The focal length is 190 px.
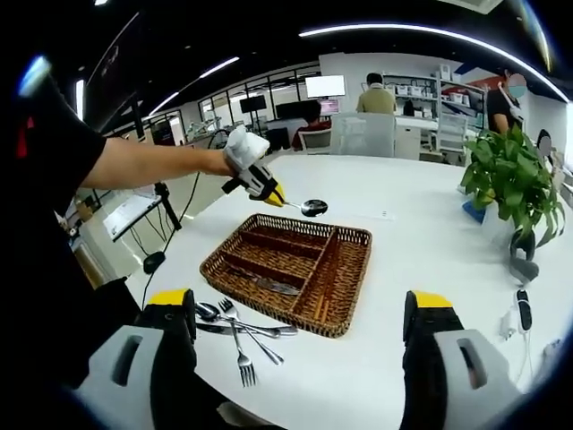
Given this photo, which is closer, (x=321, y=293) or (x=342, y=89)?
(x=321, y=293)

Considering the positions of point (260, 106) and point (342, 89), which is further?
point (260, 106)

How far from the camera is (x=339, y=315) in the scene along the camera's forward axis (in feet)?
1.00

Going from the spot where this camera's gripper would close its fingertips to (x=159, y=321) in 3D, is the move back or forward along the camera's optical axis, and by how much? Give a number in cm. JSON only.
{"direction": "back", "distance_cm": 7.0}

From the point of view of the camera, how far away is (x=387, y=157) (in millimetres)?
1094

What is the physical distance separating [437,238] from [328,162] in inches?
32.19

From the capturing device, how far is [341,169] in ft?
3.25

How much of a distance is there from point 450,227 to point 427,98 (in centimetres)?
496.5

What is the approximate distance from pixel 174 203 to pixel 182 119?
4.24 meters

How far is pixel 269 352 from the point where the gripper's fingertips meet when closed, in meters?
0.24

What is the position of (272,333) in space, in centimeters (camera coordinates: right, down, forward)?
(-4.6, 23.1, 29.2)

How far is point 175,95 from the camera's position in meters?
4.11

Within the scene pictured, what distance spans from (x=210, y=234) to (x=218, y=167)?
1.070 feet

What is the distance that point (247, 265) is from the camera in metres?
0.43

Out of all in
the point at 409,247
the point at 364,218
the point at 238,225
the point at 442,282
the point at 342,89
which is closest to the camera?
the point at 442,282

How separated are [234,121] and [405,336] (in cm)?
677.6

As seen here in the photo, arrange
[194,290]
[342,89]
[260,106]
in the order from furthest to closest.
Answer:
1. [260,106]
2. [342,89]
3. [194,290]

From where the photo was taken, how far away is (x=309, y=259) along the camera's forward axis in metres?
0.44

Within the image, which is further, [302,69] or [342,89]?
[302,69]

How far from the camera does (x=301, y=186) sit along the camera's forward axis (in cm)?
84.3

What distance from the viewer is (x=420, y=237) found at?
1.486ft

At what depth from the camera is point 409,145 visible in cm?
234.5

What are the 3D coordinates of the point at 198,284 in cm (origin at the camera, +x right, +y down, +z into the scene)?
(-25.8, 19.6, 41.3)

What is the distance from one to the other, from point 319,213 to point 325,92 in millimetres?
2968

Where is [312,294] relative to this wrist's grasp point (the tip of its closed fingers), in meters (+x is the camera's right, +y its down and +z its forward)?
(0.018, 0.119, 0.230)

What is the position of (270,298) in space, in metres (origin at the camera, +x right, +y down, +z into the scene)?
(-0.056, 0.188, 0.361)

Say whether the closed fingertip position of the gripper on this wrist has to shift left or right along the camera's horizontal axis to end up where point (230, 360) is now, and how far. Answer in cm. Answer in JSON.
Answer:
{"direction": "left", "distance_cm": 13.1}
